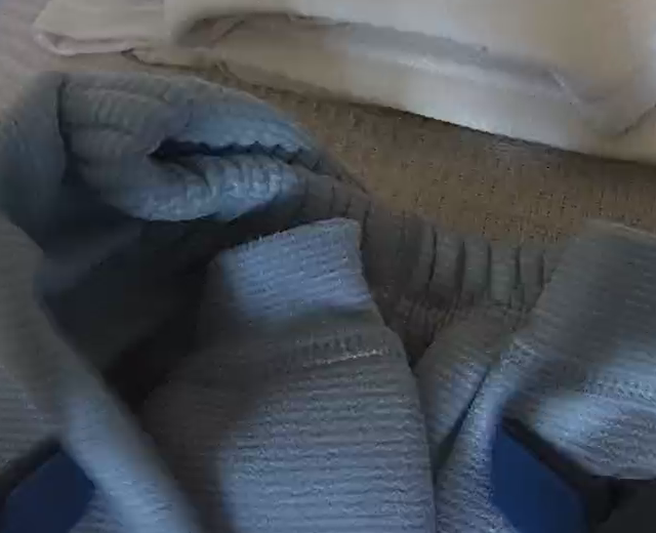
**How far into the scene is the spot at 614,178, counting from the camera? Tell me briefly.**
Along the camera's viewing axis, the spot at 614,178 is 19.9 centimetres out.

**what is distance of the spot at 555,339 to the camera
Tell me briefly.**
The distance between the lens and the spot at 555,339 is 13.1 centimetres.

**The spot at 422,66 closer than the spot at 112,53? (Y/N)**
Y

